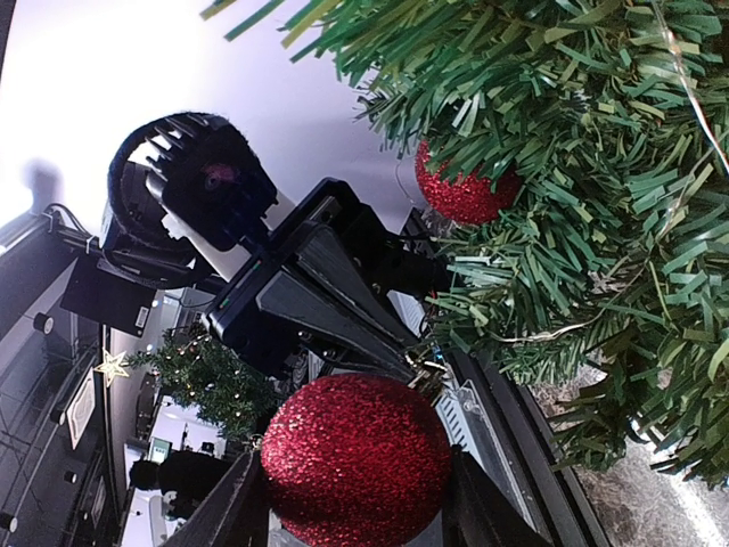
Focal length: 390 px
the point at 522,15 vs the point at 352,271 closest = point at 522,15
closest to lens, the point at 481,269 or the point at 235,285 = point at 481,269
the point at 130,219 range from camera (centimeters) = 18.1
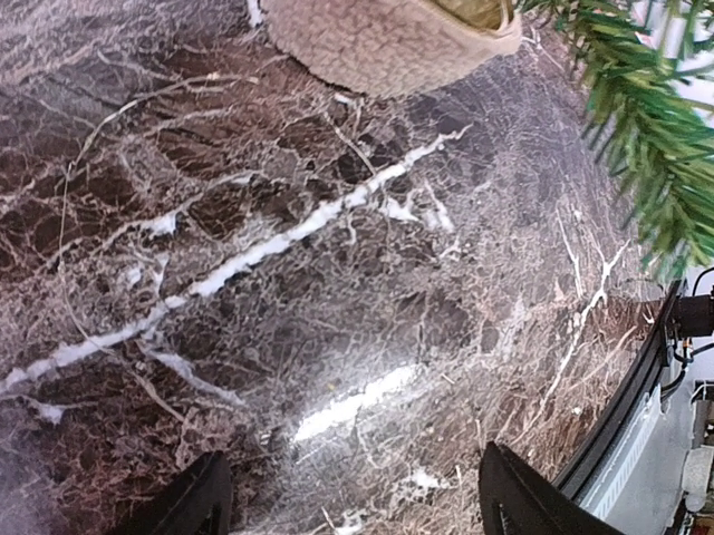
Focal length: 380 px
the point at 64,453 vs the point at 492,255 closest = point at 64,453
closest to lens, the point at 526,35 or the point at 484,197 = point at 484,197
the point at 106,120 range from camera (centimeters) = 10.6
